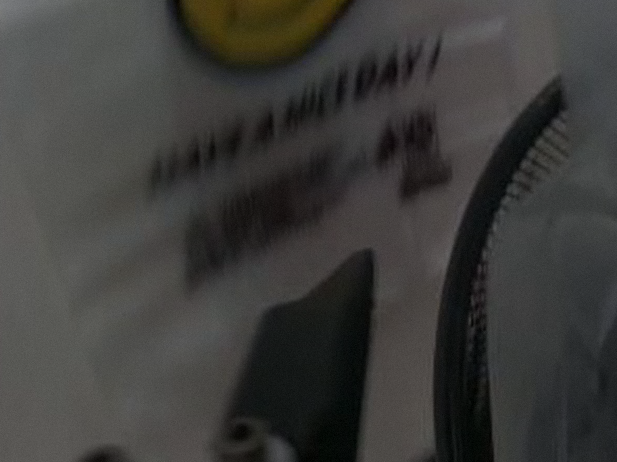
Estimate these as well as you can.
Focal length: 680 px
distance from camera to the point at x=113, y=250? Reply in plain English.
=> From the look of it, the point at x=113, y=250 is 41.6 cm from the camera.
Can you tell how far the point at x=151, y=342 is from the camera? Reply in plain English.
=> From the look of it, the point at x=151, y=342 is 43.6 cm from the camera.
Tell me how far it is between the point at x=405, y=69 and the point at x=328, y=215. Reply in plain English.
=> The point at x=405, y=69 and the point at x=328, y=215 sit about 9.1 cm from each other.
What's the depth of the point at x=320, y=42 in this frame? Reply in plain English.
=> From the look of it, the point at x=320, y=42 is 44.3 cm from the camera.
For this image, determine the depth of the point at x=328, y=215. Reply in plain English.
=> The point at x=328, y=215 lies at roughly 47.2 cm from the camera.
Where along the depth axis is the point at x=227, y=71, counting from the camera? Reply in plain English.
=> The point at x=227, y=71 is at a depth of 41.6 cm.
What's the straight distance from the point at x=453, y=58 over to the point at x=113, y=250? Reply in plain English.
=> A string stretched from the point at x=453, y=58 to the point at x=113, y=250 would measure 23.7 cm.
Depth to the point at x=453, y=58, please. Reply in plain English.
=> The range from the camera to the point at x=453, y=58 is 46.3 cm.
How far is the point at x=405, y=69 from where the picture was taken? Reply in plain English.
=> From the look of it, the point at x=405, y=69 is 46.2 cm from the camera.
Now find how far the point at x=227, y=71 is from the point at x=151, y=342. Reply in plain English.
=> As the crow flies, the point at x=151, y=342 to the point at x=227, y=71 is 13.3 cm.
